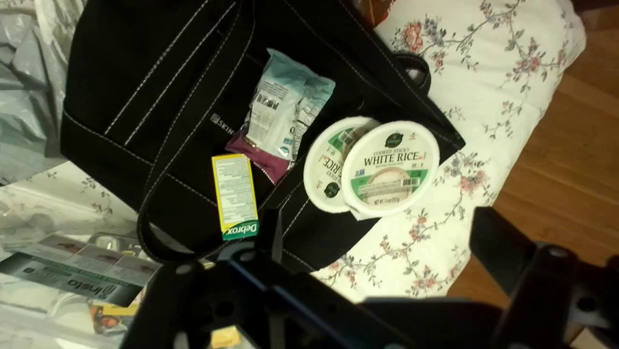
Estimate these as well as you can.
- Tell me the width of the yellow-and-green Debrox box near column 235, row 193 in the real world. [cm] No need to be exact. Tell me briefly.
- My estimate is 5 centimetres.
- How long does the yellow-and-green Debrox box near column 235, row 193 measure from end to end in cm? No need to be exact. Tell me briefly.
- Estimated 10 centimetres.
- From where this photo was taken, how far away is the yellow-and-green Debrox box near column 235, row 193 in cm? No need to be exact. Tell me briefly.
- About 44 centimetres.
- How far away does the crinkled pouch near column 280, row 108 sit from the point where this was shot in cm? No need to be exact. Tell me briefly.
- Depth: 40 centimetres.
